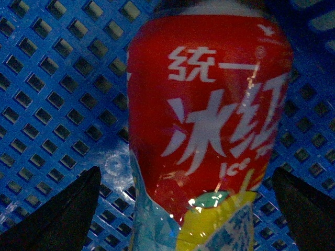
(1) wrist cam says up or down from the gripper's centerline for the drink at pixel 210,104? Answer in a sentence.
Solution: In this camera frame, the fingers aim at the drink at pixel 210,104 once they move up.
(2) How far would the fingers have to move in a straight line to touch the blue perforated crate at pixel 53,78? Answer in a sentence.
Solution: The blue perforated crate at pixel 53,78 sits 3.5 in from the gripper's fingertips.
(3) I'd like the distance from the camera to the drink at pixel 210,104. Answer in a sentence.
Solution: The camera sees the drink at pixel 210,104 at a depth of 2.3 in.
